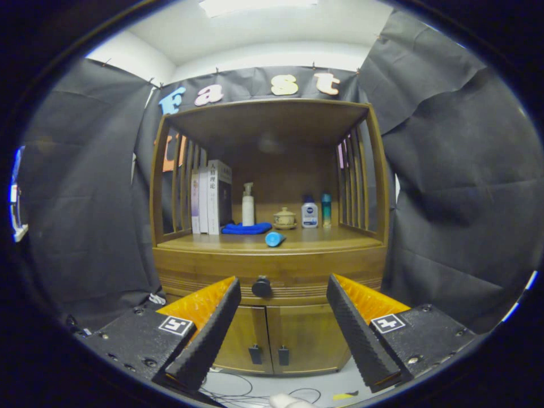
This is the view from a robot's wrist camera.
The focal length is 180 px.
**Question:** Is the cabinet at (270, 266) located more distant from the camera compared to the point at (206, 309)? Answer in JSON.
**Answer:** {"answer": true}

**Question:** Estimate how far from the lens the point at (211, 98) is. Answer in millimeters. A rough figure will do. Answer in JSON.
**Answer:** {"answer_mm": 1098}

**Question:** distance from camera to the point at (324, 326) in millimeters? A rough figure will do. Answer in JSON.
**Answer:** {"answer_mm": 320}

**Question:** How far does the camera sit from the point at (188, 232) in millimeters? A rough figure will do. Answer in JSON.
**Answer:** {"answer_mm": 547}

